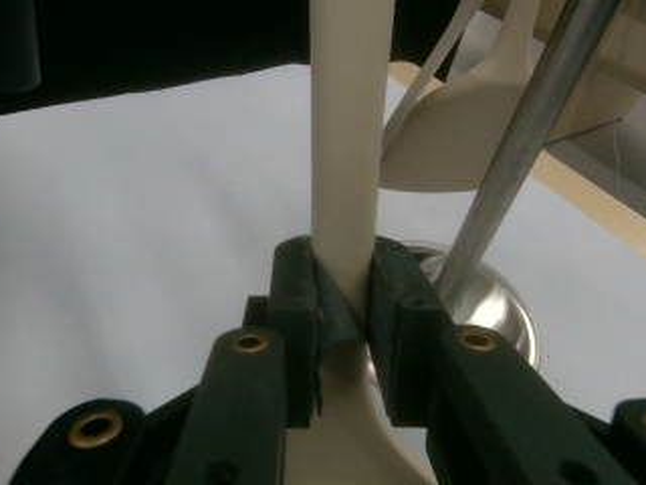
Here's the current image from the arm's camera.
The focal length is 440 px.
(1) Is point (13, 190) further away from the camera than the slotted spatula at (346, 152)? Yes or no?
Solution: yes
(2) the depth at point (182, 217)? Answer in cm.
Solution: approx. 36.0 centimetres
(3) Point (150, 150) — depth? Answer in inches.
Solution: approx. 16.2 inches
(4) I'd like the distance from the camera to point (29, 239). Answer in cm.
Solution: approx. 32.3 centimetres
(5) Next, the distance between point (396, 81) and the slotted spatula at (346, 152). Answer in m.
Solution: approx. 0.542 metres
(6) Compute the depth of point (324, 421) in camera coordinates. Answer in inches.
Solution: approx. 3.8 inches
